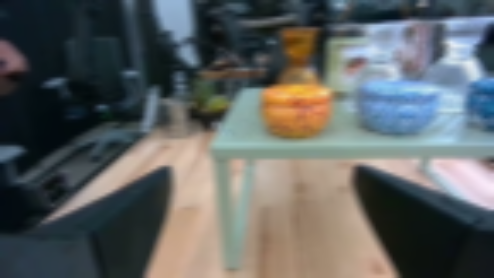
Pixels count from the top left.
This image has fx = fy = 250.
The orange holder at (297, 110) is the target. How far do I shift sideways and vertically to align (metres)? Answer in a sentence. That's 0.027 metres to the right and 0.009 metres up.
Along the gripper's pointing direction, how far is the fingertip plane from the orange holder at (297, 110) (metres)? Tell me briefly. Something like 0.096 metres.
